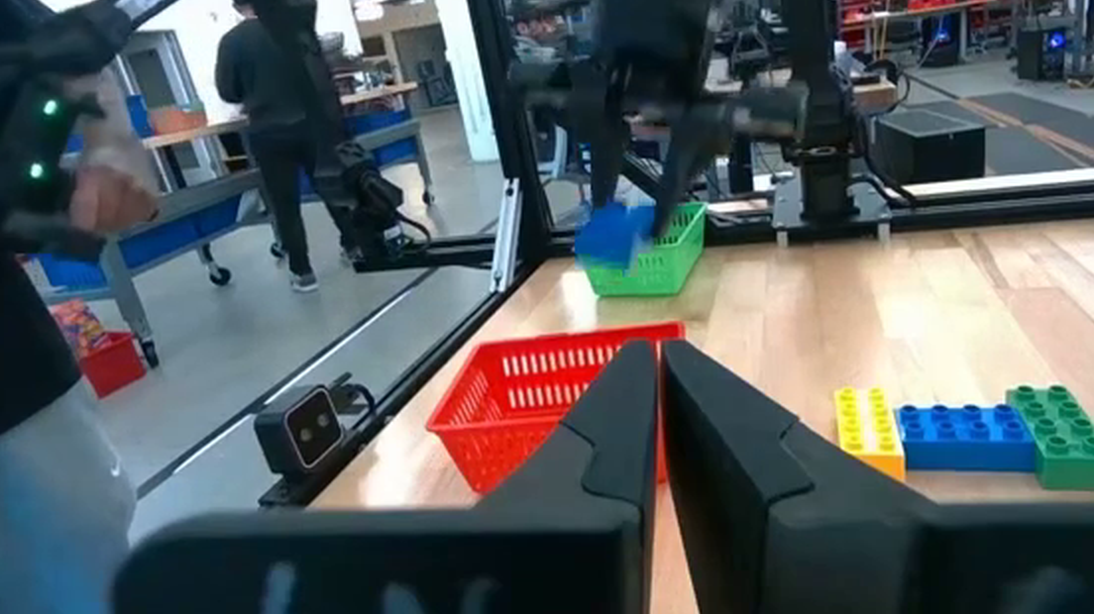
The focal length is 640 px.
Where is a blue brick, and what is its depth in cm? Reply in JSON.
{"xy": [970, 438], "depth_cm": 33.8}
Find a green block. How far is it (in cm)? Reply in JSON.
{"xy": [1079, 466], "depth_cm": 31.2}
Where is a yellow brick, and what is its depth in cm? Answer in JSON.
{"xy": [869, 438], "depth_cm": 34.8}
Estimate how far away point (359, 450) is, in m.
0.475
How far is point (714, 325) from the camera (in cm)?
56.3
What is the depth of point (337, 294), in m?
3.553
